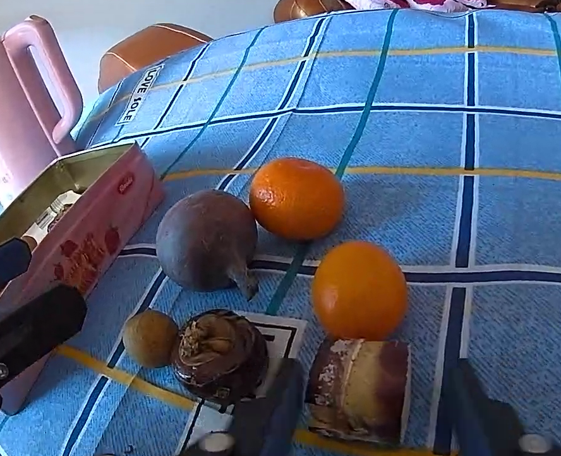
The depth gap between the cut fruit chunk at (358,389) and the farther point (134,266) is 13.0 centimeters.
The nearby orange at (359,289) is at a depth of 12.8 centimeters.
Between point (521,321) and point (340,9), the greater distance from the camera belongs to point (340,9).
As the crow flies, point (316,226) to the cut fruit chunk at (358,389) is 9.4 centimeters.
The estimated distance from point (521,321) to the nearby orange at (359,289) is 6.3 centimeters.
The photo places point (159,233) at a depth of 17.7 centimeters.
